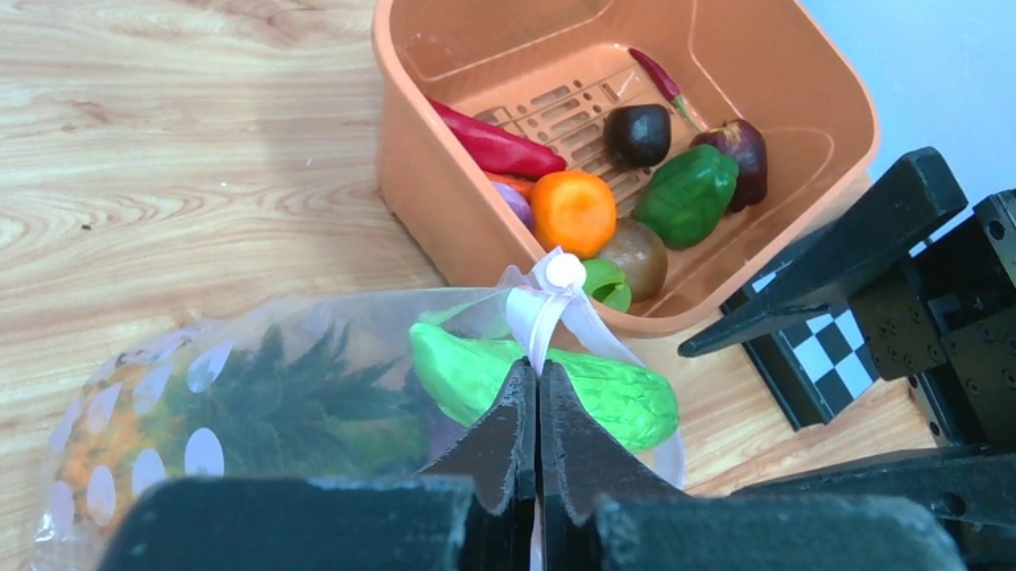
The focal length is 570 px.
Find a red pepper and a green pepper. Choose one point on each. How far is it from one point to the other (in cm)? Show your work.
Red pepper: at (504, 153), depth ≈ 44.8 cm
Green pepper: at (688, 195), depth ≈ 47.8 cm
Gap in the image plane ≈ 15.4 cm
Depth gap = 47.8 − 44.8 = 3.0 cm
Total distance = √(gap in the image plane² + depth gap²) = √(15.4² + 3.0²) = 15.7 cm
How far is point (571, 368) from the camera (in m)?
0.226
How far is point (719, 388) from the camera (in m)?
0.528
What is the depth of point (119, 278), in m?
0.372
